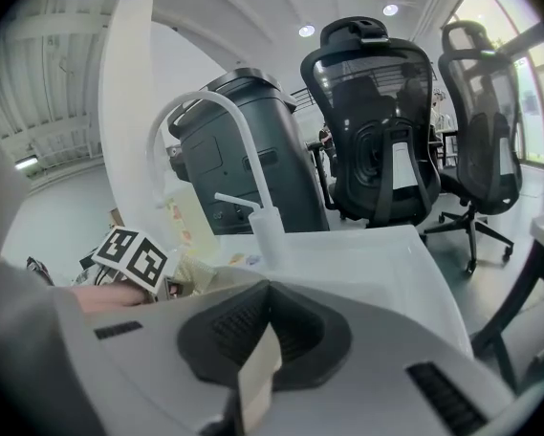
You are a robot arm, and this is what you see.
- distance camera to the spot at pixel (251, 201): 534 millimeters.
- sensor-to-spot at pixel (262, 101) distance: 419 millimeters.
- Distance (the spot at pixel (262, 101), the spot at pixel (206, 252)): 530 millimeters.
- depth of the spot at pixel (203, 144): 511 millimeters.
